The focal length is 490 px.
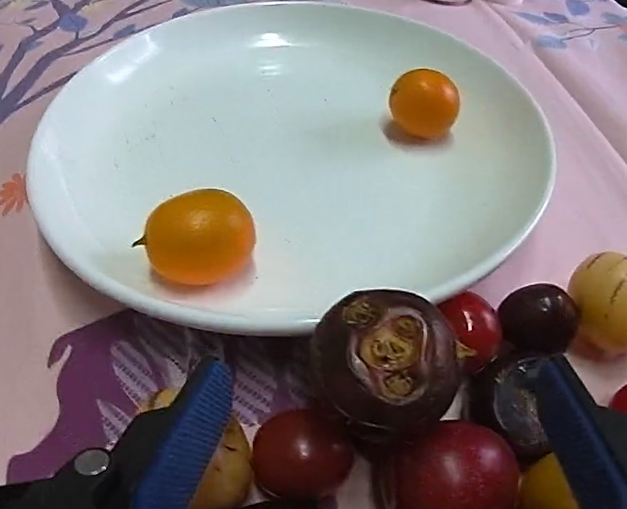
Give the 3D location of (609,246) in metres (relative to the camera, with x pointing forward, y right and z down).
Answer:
(0.215, 0.147, -0.003)

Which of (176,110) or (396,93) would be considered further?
(176,110)

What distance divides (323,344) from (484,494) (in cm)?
6.0

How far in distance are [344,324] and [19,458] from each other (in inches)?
5.28

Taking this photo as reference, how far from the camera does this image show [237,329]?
147mm

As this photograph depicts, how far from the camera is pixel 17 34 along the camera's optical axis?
362mm

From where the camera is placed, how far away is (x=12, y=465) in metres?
0.146

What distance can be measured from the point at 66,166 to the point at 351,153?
14.4 cm

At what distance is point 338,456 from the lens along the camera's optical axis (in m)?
0.136

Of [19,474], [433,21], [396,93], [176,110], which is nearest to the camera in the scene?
[19,474]

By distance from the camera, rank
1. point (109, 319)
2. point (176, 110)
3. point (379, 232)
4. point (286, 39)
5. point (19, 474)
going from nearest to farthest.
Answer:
point (19, 474) → point (109, 319) → point (379, 232) → point (176, 110) → point (286, 39)

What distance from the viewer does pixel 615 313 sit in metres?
0.155

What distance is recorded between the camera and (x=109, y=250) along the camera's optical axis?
0.193 meters

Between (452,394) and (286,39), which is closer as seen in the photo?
(452,394)

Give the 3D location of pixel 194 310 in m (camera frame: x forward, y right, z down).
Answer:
(0.148, -0.037, 0.017)

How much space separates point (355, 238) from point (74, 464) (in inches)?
6.02

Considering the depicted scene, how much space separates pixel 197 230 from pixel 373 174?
0.102 metres

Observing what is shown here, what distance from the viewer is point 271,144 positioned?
0.251 metres

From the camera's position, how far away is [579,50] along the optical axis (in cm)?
35.7

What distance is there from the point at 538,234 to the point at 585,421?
0.520 ft

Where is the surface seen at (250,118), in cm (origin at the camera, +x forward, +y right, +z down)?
(26.5, -3.6, -7.4)

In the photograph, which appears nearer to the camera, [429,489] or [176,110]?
[429,489]

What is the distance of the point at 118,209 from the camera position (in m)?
0.216
